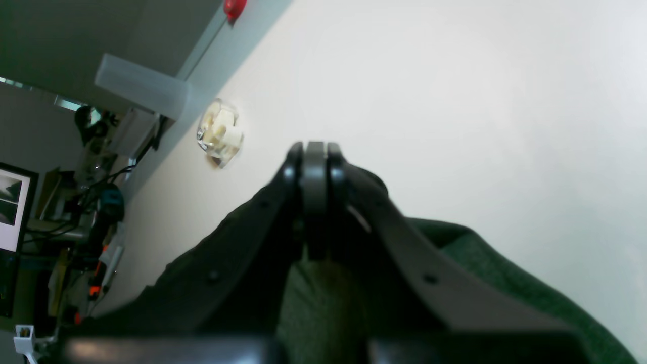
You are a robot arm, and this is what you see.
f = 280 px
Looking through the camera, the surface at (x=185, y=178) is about 0.453 m away.
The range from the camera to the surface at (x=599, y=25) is 0.127 m.
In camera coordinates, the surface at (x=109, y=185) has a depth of 0.731 m.
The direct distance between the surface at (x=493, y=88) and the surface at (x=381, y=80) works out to 0.081 m.
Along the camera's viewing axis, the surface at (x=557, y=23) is 0.139 m out.
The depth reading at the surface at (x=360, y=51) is 0.236 m.
